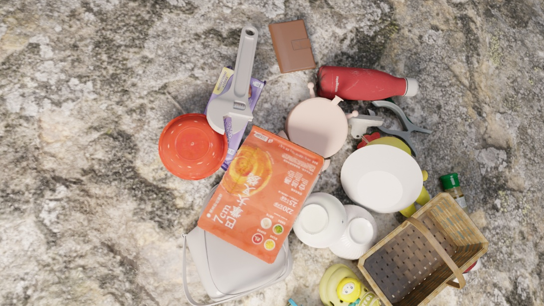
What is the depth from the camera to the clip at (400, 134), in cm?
107.8
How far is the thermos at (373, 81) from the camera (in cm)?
104.8
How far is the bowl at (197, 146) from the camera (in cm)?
86.2
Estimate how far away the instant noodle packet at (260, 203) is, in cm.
87.9
